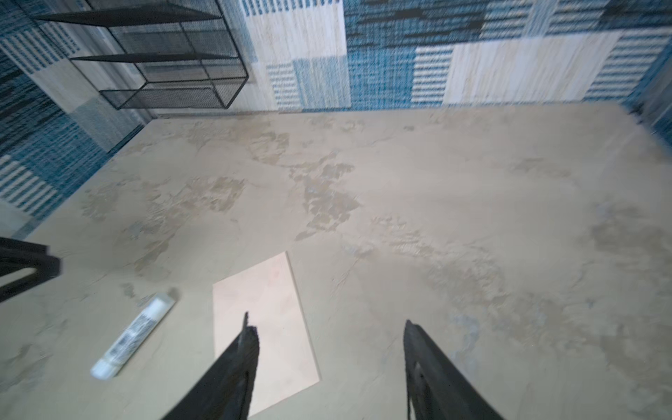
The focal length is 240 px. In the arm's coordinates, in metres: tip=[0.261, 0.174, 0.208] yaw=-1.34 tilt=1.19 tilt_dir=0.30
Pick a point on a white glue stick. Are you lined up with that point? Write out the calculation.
White glue stick: pixel (106, 368)
Going straight down, the gripper lands at: (362, 393)
Error right in the picture ≈ -0.306 m
Error up in the picture ≈ 0.027 m
Picture right, in the arm's axes = (cos(yaw), sin(yaw)) = (cos(-1.34), sin(-1.34)) = (0.229, -0.973)
Picture up, in the arm's axes = (-sin(yaw), cos(yaw)) = (0.973, 0.229)
Move = error right * picture right + error up * picture up = -0.306 * (0.229, -0.973) + 0.027 * (0.973, 0.229) = (-0.044, 0.304) m
Goal = tip + move = (0.261, 0.174) + (-0.044, 0.304) = (0.217, 0.478) m
Length of the move = sqrt((-0.044)^2 + 0.304^2) = 0.307 m
Lined up (within 0.02 m)? 0.307 >= 0.02, so no
